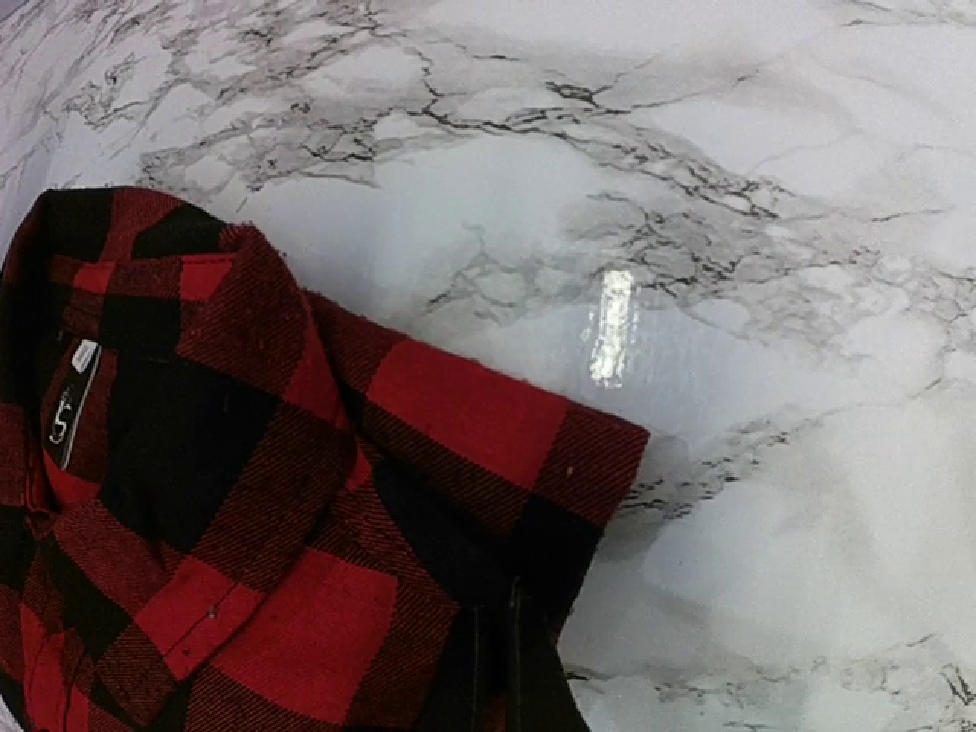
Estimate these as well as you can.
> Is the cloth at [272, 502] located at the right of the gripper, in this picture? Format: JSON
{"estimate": false}
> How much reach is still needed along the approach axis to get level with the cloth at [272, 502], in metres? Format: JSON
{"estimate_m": 0.014}
